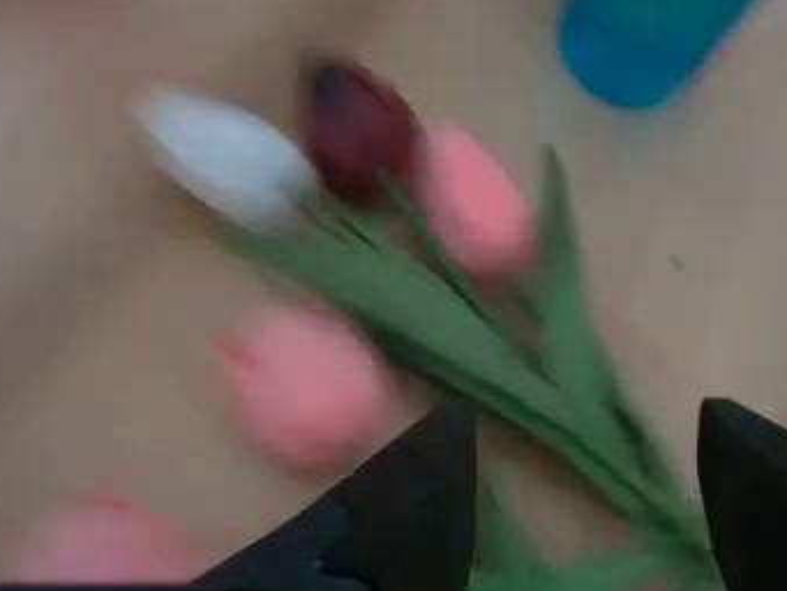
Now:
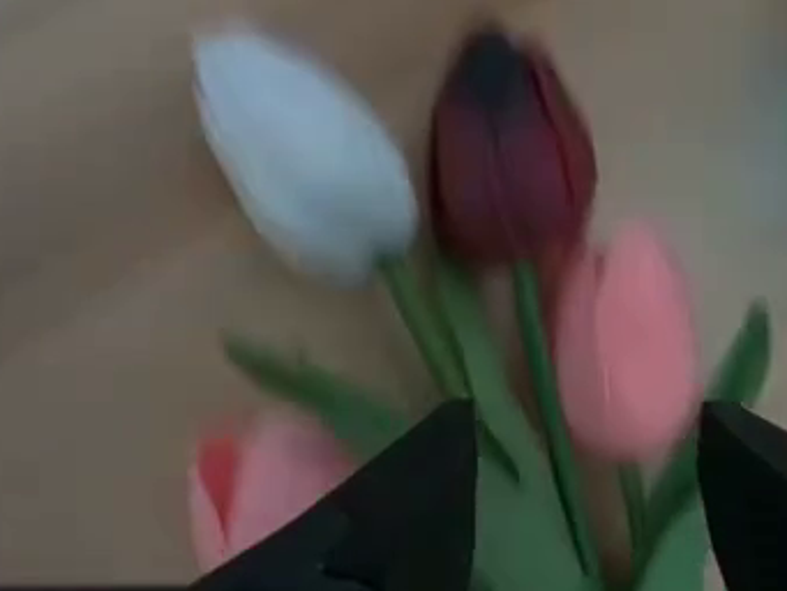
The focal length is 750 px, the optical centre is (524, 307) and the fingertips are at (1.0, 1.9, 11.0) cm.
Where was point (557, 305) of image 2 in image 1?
[420, 197]
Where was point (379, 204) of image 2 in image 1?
[287, 173]
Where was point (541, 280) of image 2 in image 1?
[405, 188]
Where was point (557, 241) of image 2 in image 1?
[408, 163]
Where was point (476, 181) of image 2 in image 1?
[344, 144]
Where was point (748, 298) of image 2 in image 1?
[539, 144]
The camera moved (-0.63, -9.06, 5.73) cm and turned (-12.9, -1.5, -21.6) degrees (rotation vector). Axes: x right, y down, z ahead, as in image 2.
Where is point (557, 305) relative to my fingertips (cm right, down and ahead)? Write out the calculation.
Match in image 1: (420, 197)
Lens distortion: small
With the camera's turn undone = (420, 197) rotated by (12.9, 1.5, 21.6) degrees = (517, -10)
Shift in y = -10 - 305 = -315 px
Pixels from centre = -10 - 307 = -317 px
Depth = (focal length · move down - pixels from centre · move ahead) / shift = (750 · (-9.06) - (-317) · 5.73) / (-315) = (-6795 - (-1816.41)) / (-315) = -4978.59 / (-315) = 15.8 cm
Right of the camera = (x - centre x) · depth / focal length = (557 - 524) · 15.8 / 750 = 0.7 cm
Down from the camera = (y - centre y) · depth / focal length = (305 - 307) · 15.8 / 750 = 0.0 cm
From the fingertips = (right, down, depth) - fingertips = (0.7, 0.0, 15.8) - (1.0, 1.9, 11.0) = (-0.3, -1.9, 4.8) cm
Between the fingers? no
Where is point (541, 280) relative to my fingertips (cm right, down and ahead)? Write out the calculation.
Match in image 1: (405, 188)
Lens distortion: small
With the camera's turn undone = (405, 188) rotated by (12.9, 1.5, 21.6) degrees = (506, -25)
Shift in y = -25 - 280 = -305 px
Pixels from centre = -25 - 307 = -332 px
Depth = (focal length · move down - pixels from centre · move ahead) / shift = (750 · (-9.06) - (-332) · 5.73) / (-305) = (-6795 - (-1902.36)) / (-305) = -4892.64 / (-305) = 16.0 cm
Right of the camera = (x - centre x) · depth / focal length = (541 - 524) · 16.0 / 750 = 0.4 cm
Down from the camera = (y - centre y) · depth / focal length = (280 - 307) · 16.0 / 750 = -0.6 cm
From the fingertips = (right, down, depth) - fingertips = (0.4, -0.6, 16.0) - (1.0, 1.9, 11.0) = (-0.6, -2.5, 5.0) cm
Between the fingers? no
